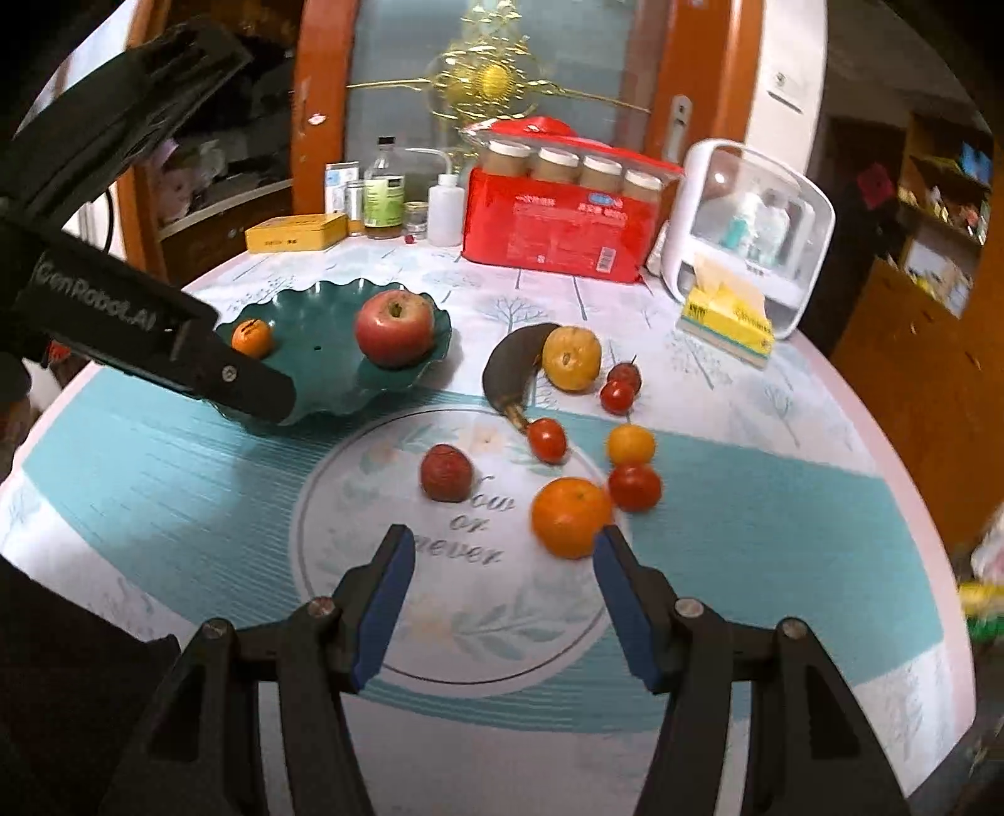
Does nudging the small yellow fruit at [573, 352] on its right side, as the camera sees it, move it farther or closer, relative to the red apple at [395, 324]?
closer
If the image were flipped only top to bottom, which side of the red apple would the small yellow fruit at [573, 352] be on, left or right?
right
